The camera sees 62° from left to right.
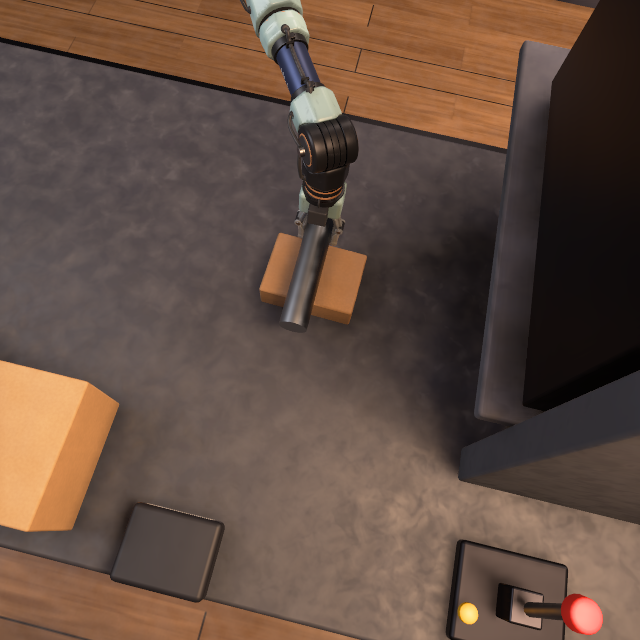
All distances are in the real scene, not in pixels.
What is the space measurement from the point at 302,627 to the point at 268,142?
4.326ft

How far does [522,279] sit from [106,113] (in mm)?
963

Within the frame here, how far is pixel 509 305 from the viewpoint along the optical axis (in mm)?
797

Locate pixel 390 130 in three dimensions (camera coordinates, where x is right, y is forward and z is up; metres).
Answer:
(0.162, 1.207, 0.434)

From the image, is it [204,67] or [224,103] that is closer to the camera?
[224,103]

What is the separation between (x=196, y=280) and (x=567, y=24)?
234.6 cm

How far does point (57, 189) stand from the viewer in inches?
43.61

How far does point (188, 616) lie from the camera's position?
4.925 ft

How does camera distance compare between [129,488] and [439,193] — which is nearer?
[129,488]

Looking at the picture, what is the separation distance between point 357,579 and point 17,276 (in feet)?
2.782

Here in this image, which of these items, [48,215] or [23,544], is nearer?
[23,544]

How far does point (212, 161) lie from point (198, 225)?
163 millimetres

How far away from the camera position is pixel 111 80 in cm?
121.9

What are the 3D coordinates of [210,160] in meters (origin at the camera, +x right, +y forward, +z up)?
(-0.240, 1.153, 0.349)

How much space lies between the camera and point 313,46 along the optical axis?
2.307 meters

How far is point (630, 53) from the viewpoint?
63.8 cm

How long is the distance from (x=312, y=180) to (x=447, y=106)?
167.3 cm

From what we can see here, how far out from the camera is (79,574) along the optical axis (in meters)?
1.526

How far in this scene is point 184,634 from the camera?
1.485 meters

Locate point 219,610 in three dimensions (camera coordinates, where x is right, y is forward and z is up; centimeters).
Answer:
(-28.8, 151.0, -83.3)

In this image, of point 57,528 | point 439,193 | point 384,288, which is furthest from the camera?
point 439,193

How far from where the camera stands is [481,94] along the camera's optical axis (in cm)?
225.5

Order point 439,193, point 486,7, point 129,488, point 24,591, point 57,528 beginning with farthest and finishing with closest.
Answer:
1. point 486,7
2. point 24,591
3. point 439,193
4. point 129,488
5. point 57,528
